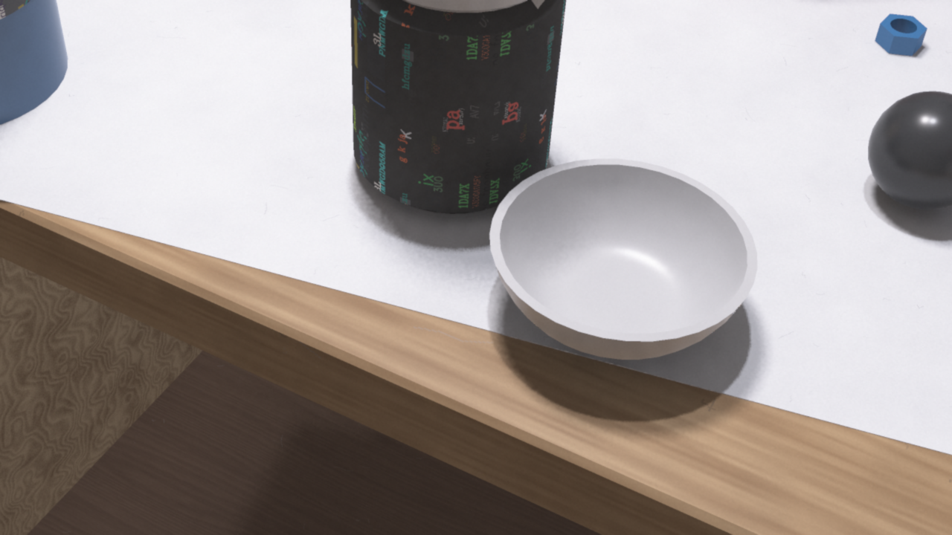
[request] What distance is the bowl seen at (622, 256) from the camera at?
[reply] about 42.5 centimeters
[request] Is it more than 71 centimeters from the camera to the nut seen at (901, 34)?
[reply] no
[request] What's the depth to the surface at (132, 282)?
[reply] about 42.6 centimeters
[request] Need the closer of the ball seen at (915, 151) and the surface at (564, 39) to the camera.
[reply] the ball seen at (915, 151)
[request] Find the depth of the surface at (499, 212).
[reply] about 40.2 centimeters
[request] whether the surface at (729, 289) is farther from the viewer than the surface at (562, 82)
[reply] no
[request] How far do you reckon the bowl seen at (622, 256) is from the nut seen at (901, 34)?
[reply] about 17.5 centimeters
